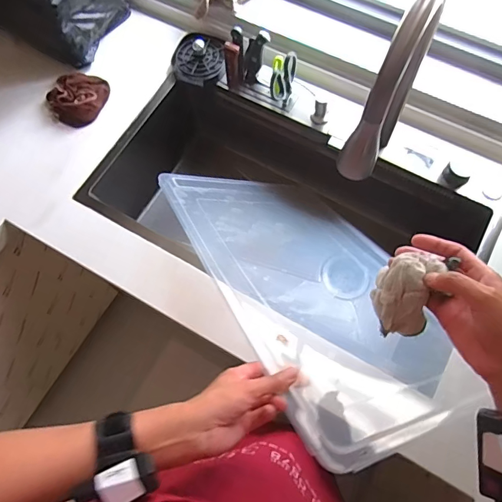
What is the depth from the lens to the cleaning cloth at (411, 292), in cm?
46.2
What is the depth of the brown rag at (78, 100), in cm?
88.9
